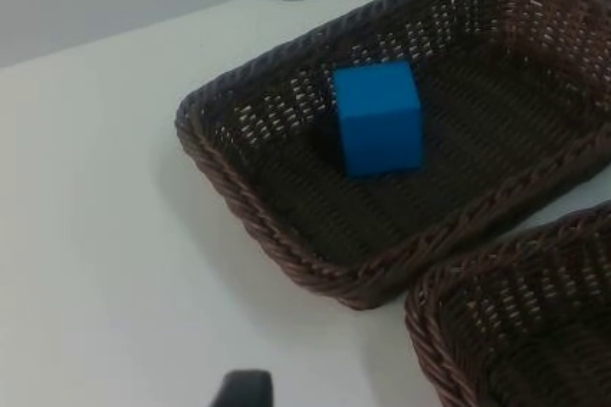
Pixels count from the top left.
(1) How broad is the blue cube?
Solution: About 2.0 inches, judging by the image.
